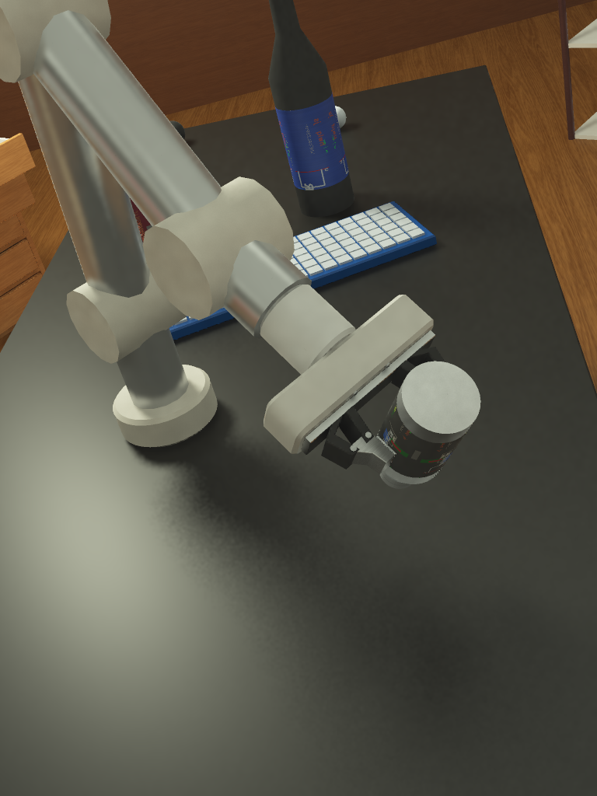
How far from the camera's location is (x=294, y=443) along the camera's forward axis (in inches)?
26.57

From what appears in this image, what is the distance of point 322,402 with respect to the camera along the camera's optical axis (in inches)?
26.55

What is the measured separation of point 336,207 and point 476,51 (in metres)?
2.762

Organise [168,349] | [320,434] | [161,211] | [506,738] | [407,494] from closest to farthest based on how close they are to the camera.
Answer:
1. [506,738]
2. [320,434]
3. [161,211]
4. [407,494]
5. [168,349]

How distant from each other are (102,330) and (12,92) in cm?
337.3

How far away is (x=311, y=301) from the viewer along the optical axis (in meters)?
0.704

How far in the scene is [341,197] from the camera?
1.314 m

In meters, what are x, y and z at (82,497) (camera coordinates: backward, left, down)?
(-0.931, 0.206, 0.094)

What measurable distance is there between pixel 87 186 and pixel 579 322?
1523mm

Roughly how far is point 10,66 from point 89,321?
9.65 inches

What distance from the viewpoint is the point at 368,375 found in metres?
0.689

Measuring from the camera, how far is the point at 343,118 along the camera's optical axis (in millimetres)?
1562

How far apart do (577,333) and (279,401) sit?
1.551 m

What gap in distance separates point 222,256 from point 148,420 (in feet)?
0.957

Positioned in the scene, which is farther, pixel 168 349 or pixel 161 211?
pixel 168 349

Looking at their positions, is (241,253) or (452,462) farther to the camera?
(452,462)

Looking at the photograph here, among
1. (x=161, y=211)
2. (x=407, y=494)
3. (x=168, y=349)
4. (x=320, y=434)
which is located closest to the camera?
(x=320, y=434)

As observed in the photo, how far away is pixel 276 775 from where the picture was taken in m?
0.636

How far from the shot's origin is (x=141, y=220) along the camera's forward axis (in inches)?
48.91

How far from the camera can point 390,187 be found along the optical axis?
134.9cm

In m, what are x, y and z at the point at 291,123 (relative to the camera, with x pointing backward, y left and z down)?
(-1.254, 0.009, -0.352)

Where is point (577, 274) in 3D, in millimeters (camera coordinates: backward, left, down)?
(-2287, -652, -290)
